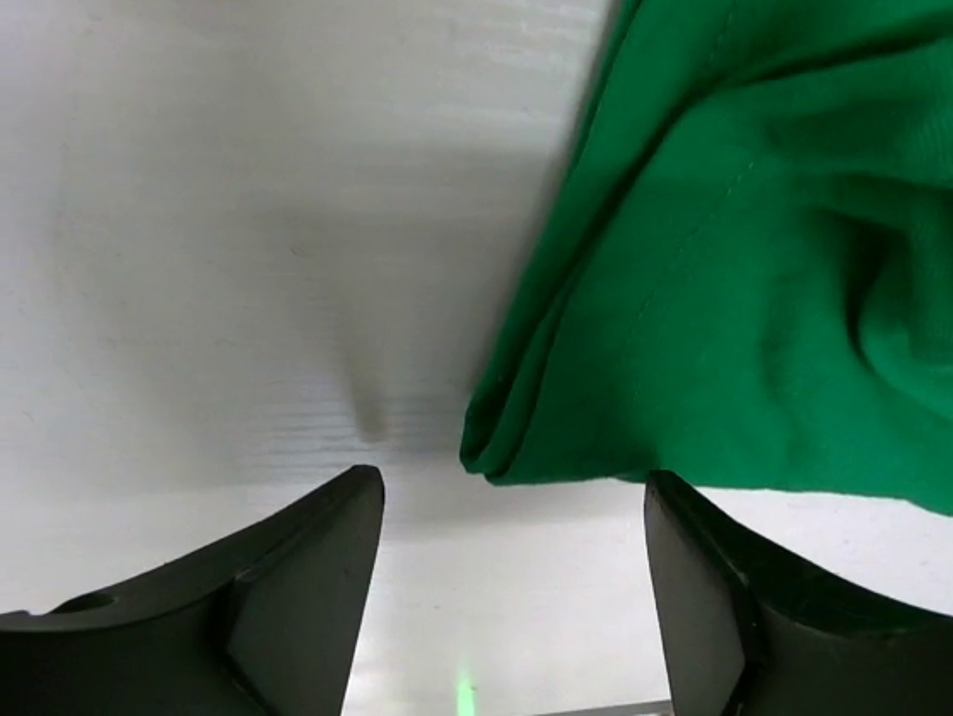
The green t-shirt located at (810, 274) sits 8cm from the gripper's fingertips.
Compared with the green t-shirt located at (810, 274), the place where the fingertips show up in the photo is lower.
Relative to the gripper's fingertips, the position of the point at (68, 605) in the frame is lower.
